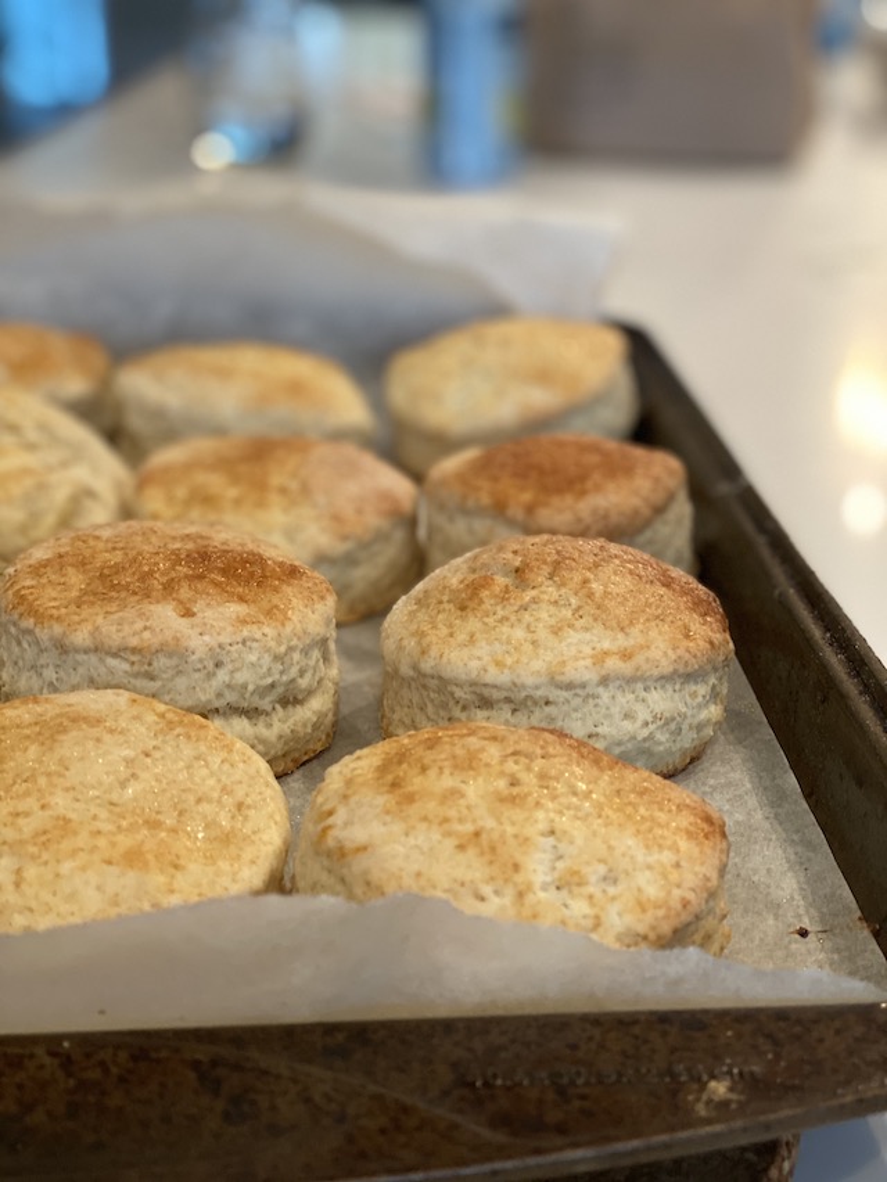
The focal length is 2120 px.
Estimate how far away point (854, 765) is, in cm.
38.4
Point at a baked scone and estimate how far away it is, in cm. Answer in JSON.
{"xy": [519, 836], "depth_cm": 34.3}
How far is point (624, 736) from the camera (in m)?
0.40
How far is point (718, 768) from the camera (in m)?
0.42
